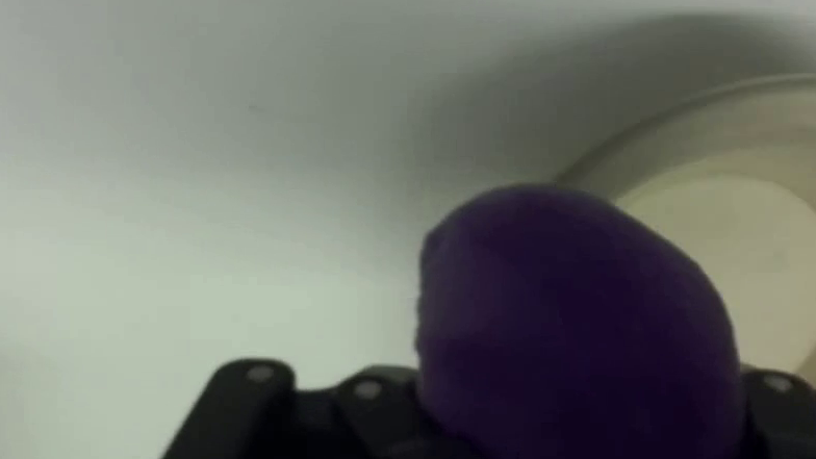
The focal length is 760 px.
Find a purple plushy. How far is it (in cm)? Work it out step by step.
Location: (578, 350)
Opposite edges: (417, 349), (735, 349)
Size in pixels = 735 - 417 = 318 px
True size ≈ 5.1 cm
Distance = focal length × true size / size in pixels = 760 × 5.1 / 318 = 12.2 cm
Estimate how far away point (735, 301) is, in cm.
24.2
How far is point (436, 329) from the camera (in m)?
0.129
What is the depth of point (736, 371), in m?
0.122
